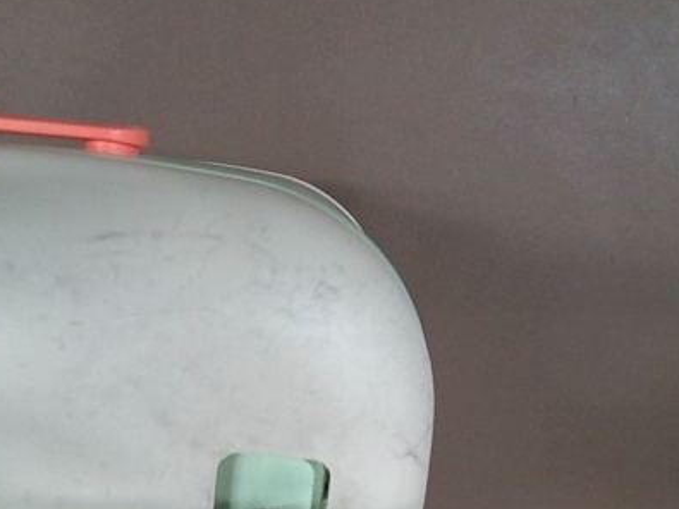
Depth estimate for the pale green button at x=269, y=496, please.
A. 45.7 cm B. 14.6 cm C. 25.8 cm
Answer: B
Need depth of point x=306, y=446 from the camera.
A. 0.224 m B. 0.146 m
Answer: B
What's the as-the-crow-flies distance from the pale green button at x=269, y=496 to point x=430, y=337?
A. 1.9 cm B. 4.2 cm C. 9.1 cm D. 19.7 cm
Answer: D
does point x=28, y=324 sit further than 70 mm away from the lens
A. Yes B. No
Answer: A
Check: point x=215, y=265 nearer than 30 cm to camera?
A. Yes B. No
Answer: A
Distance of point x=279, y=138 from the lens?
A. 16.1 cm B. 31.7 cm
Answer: B
